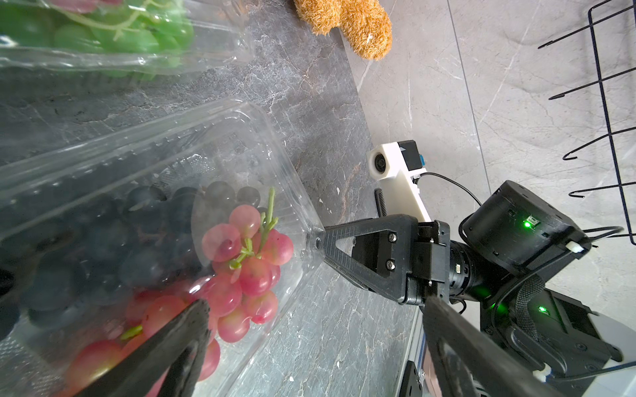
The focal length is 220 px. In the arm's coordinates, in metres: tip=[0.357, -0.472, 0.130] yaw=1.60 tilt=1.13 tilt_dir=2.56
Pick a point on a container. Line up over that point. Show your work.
Container: pixel (74, 222)
Spot straight below the gripper: (237, 306)
Error right in the image: about -0.076 m
Error up in the image: about 0.041 m
Image right, in the arm's axes = (cos(yaw), sin(yaw)) = (cos(1.60), sin(1.60)) = (-0.029, 1.000)
Image up, in the arm's axes = (-sin(yaw), cos(yaw)) = (-1.000, -0.029)
Move = error right * image right + error up * image up = -0.076 * (-0.029, 1.000) + 0.041 * (-1.000, -0.029) = (-0.039, -0.077) m
Target = tip + move = (0.357, -0.472) + (-0.039, -0.077) = (0.318, -0.549) m
Length of the move = sqrt((-0.039)^2 + (-0.077)^2) = 0.086 m
Lined up before the move (within 0.02 m)? 0.086 >= 0.02, so no
